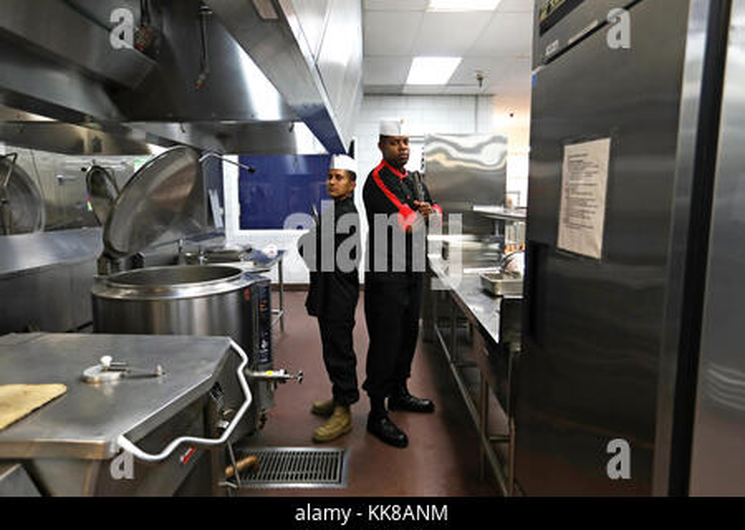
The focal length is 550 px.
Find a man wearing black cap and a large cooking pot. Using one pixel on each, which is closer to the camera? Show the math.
Man wearing black cap: at (393, 282), depth ≈ 305.7 cm
Large cooking pot: at (194, 313), depth ≈ 247.8 cm
Compare the depths: 247.8 < 305.7
Closer to the camera: large cooking pot
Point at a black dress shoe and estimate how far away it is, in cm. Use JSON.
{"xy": [409, 403], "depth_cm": 356.6}
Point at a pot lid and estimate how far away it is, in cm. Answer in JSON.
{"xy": [151, 201], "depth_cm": 239.9}
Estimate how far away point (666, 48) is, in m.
1.299
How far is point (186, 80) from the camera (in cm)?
266.3
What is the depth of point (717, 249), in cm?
126.7
